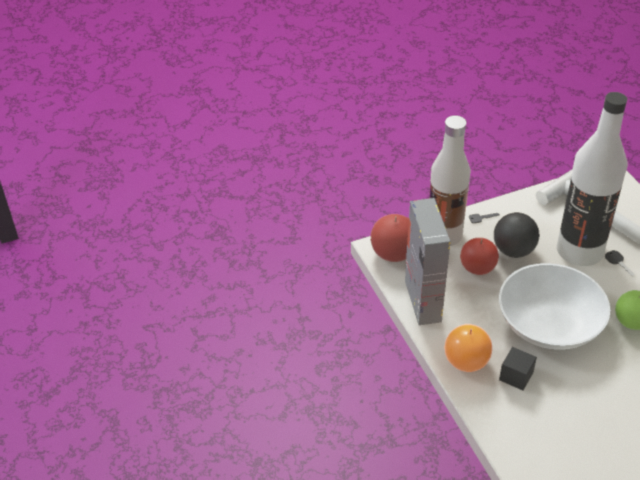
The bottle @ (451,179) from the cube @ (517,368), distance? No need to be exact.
0.3 metres

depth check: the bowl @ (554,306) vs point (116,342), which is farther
Point (116,342)

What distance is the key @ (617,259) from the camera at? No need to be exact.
1.6 metres

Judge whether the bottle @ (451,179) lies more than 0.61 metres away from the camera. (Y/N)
Y

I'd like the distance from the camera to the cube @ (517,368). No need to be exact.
1.4 metres

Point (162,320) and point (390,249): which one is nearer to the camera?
Point (390,249)

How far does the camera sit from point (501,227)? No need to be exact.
1.6 metres

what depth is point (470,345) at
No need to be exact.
1.4 metres

